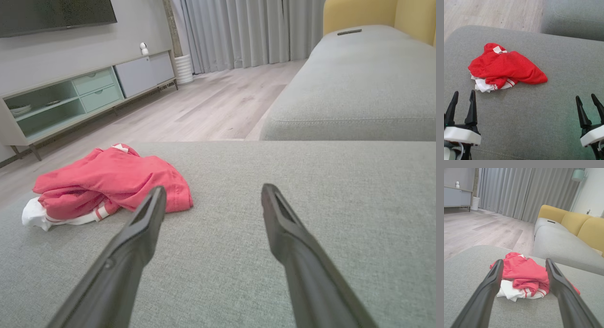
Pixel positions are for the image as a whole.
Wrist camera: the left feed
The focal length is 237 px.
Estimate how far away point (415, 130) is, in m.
0.466
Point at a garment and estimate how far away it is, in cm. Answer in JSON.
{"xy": [110, 178], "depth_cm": 29.5}
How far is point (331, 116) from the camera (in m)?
0.544
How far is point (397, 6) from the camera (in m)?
1.924
